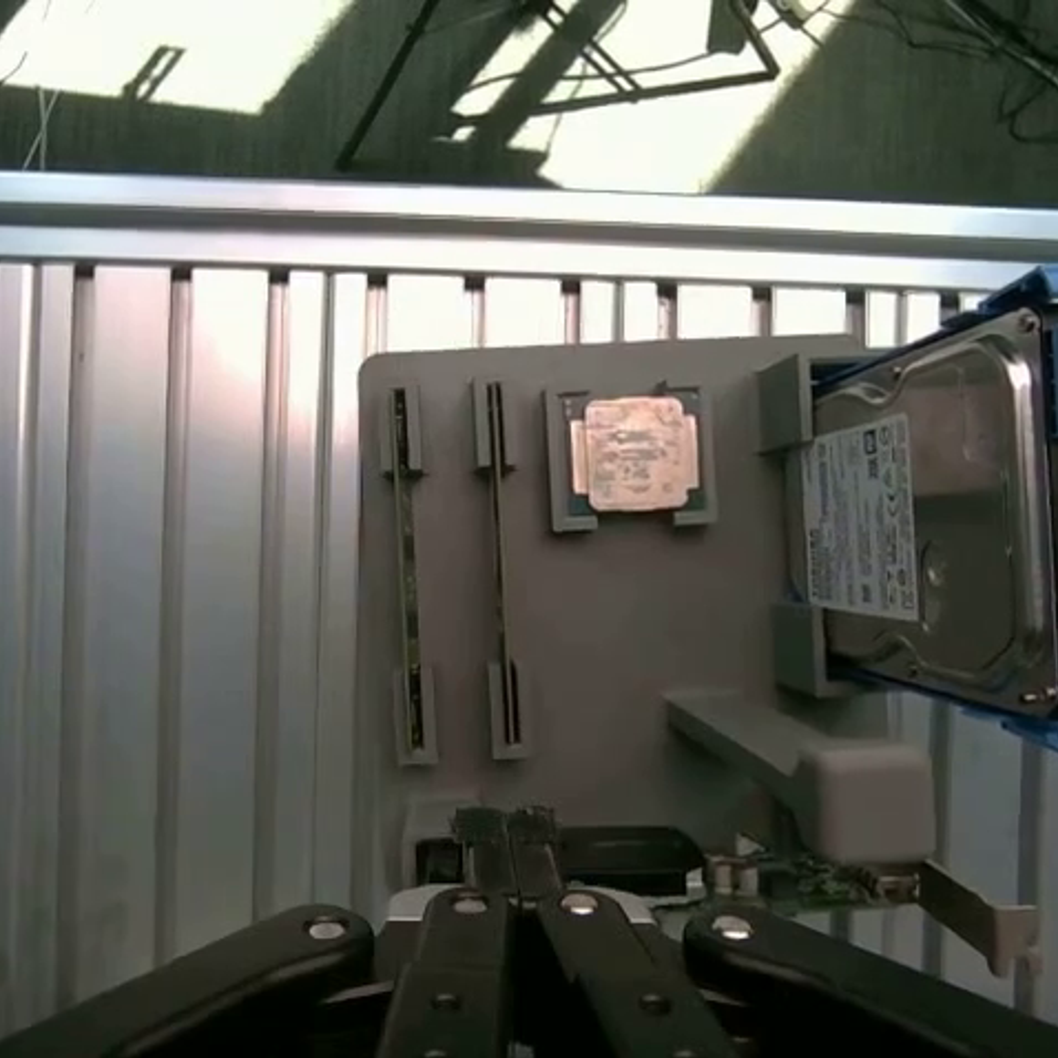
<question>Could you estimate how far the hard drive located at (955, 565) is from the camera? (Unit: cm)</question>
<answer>23.5</answer>
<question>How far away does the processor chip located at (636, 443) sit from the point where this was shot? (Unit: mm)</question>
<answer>336</answer>
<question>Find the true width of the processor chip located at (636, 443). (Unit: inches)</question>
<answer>1.9</answer>
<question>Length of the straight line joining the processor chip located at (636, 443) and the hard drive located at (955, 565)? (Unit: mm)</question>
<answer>129</answer>
